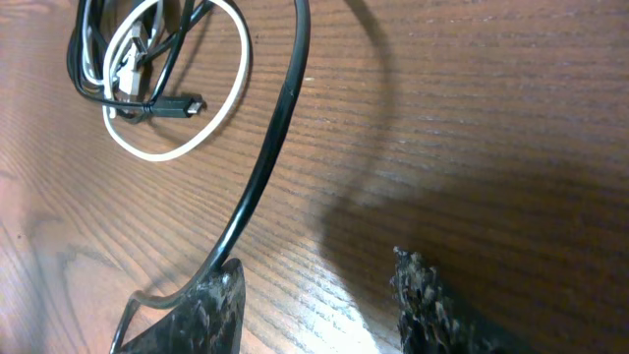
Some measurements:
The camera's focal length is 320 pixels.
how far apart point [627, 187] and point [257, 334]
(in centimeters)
13 cm

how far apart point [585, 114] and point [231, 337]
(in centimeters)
10 cm

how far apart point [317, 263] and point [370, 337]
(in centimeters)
3 cm

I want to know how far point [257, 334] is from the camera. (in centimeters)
13 cm

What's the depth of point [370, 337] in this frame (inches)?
4 in

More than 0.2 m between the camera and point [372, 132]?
no

